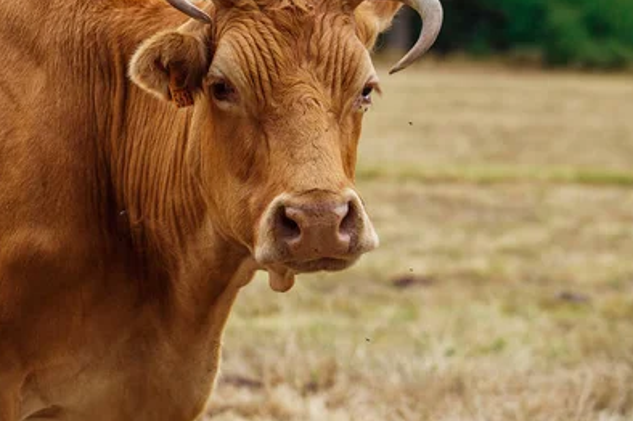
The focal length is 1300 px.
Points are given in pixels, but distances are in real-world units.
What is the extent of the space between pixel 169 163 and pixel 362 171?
12.6 meters

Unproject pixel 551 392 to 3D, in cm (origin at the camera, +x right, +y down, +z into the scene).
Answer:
(147, 114, 825)

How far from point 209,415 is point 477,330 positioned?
10.1 feet

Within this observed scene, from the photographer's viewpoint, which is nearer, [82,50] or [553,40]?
[82,50]

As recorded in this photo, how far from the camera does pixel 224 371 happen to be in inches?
339

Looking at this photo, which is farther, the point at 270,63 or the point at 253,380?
the point at 253,380

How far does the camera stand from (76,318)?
4898 millimetres

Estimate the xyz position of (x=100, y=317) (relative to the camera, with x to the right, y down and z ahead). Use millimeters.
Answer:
(-832, 412, 5007)

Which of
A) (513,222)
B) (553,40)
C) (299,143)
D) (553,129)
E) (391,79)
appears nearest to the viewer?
(299,143)

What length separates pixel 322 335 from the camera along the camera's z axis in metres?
9.68

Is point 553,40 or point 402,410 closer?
point 402,410

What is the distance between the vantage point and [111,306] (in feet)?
16.6

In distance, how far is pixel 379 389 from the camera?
8.30 meters

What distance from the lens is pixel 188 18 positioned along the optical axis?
17.2ft

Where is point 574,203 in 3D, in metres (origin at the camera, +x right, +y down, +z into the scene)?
(3.23, -0.09, 16.50)

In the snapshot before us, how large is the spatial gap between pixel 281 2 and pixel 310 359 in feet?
14.0

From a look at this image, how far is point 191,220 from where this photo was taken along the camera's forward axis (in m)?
5.24

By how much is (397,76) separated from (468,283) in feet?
77.1

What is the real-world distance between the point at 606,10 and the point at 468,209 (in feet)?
97.1

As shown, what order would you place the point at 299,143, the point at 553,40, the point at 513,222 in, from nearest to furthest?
the point at 299,143 → the point at 513,222 → the point at 553,40

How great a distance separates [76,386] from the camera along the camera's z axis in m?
4.97

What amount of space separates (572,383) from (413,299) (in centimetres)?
299

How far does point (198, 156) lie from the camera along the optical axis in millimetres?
5103
